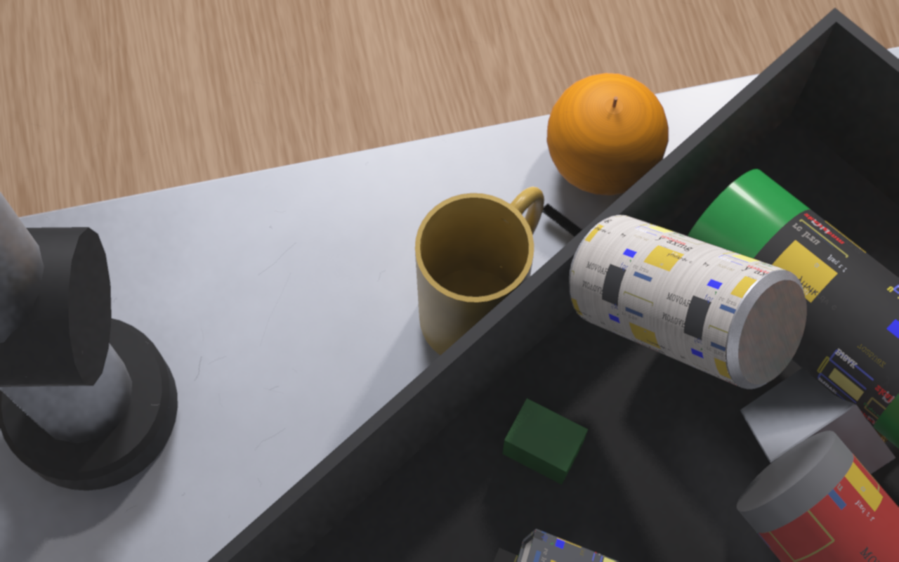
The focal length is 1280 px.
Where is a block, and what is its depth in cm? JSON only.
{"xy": [544, 441], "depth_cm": 78.6}
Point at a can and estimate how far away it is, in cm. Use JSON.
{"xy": [689, 300], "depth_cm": 67.3}
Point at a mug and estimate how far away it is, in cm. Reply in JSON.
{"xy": [472, 260], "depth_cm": 85.1}
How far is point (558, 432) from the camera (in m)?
0.79
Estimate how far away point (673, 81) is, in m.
1.71
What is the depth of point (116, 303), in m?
0.86
